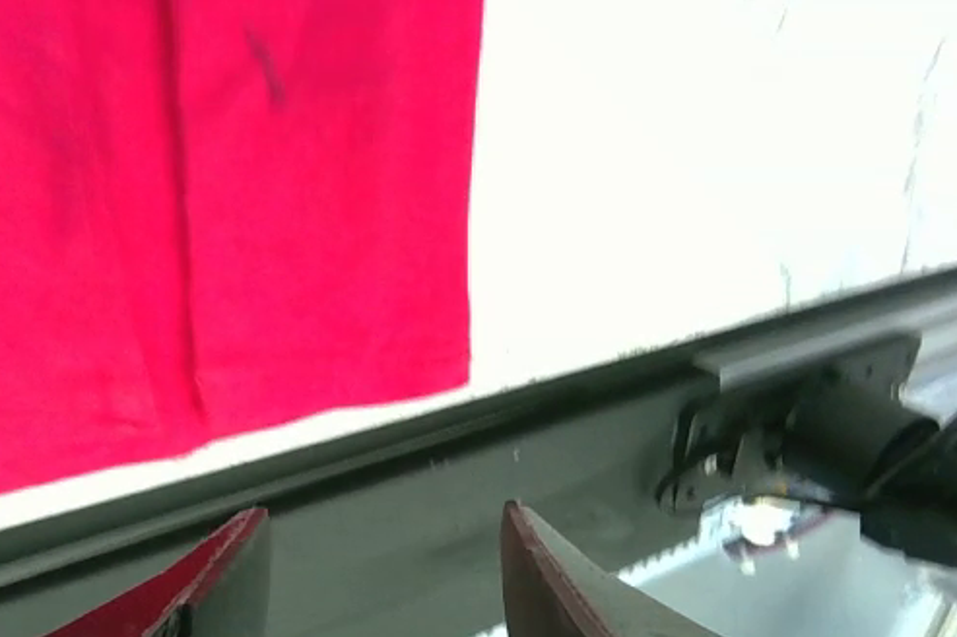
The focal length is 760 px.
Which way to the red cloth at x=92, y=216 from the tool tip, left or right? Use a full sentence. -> To bring the tool in line with the red cloth at x=92, y=216, nudge it left.
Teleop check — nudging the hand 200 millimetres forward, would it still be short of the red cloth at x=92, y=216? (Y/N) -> N
